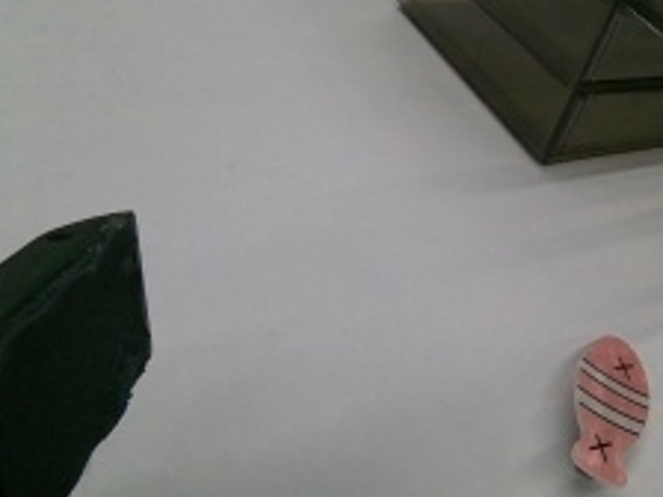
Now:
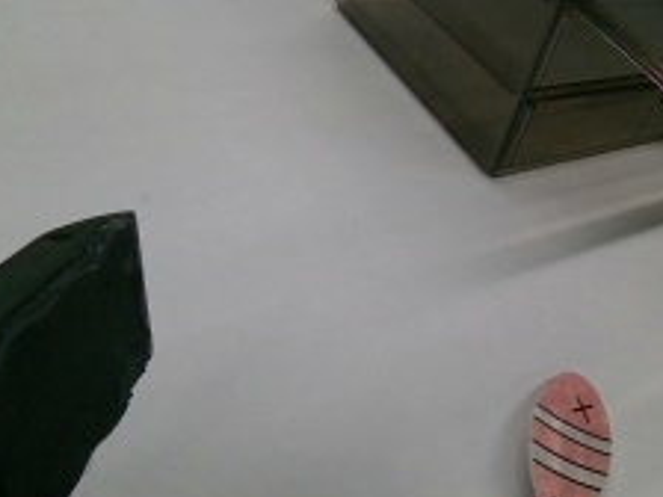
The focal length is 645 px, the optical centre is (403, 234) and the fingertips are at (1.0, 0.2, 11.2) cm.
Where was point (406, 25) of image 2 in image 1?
[467, 24]
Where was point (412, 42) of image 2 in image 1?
[471, 40]
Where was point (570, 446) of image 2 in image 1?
[613, 396]
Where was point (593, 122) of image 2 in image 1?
[641, 118]
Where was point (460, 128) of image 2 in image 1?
[514, 121]
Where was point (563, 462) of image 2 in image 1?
[606, 408]
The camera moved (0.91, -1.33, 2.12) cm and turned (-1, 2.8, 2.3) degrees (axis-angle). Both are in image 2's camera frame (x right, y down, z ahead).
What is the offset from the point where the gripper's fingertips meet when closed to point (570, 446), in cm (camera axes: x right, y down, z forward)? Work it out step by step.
In image 1: (613, 396)
Lens distortion: small
Corrected for the turn = (613, 396) rotated by (1, -2.8, -2.3) degrees = (584, 374)
Parallax in y = 374 − 446 = -72 px
Pixels from centre = 374 − 234 = 140 px
Depth = (focal length × move down − pixels from centre × move ahead) ÷ parallax = (645 × (-1.33) − 140 × 2.12) ÷ (-72) = (-857.85 − 296.8) ÷ (-72) = -1154.65 ÷ (-72) = 16.0 cm
Right of the camera = (x − centre x) × depth ÷ focal length = (570 − 403) × 16.0 ÷ 645 = 4.1 cm
Down from the camera = (y − centre y) × depth ÷ focal length = (446 − 234) × 16.0 ÷ 645 = 5.3 cm
Offset = (right, down, depth) − fingertips = (4.1, 5.3, 16.0) − (1.0, 0.2, 11.2) = (3.1, 5.1, 4.8) cm
Between the fingers? no
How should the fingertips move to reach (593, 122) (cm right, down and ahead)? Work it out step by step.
In image 1: (641, 118)
Lens distortion: small
Corrected for the turn = (641, 118) rotated by (1, -2.8, -2.3) degrees = (602, 100)
Parallax in y = 100 − 122 = -22 px
Pixels from centre = 100 − 234 = -134 px
Depth = (focal length × move down − pixels from centre × move ahead) ÷ parallax = (645 × (-1.33) − (-134) × 2.12) ÷ (-22) = (-857.85 − (-284.08)) ÷ (-22) = -573.77 ÷ (-22) = 26.1 cm
Right of the camera = (x − centre x) × depth ÷ focal length = (593 − 403) × 26.1 ÷ 645 = 7.7 cm
Down from the camera = (y − centre y) × depth ÷ focal length = (122 − 234) × 26.1 ÷ 645 = -4.5 cm
Offset = (right, down, depth) − fingertips = (7.7, -4.5, 26.1) − (1.0, 0.2, 11.2) = (6.7, -4.7, 14.9) cm
Between the fingers? no
